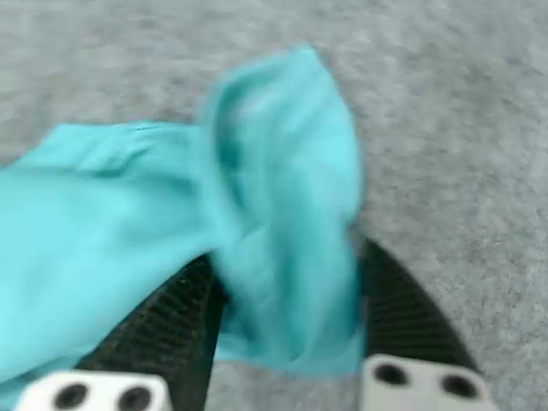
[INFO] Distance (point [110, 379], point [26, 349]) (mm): 67
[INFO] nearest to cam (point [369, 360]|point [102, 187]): point [369, 360]
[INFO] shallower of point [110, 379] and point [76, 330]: point [110, 379]
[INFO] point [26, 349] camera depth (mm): 122
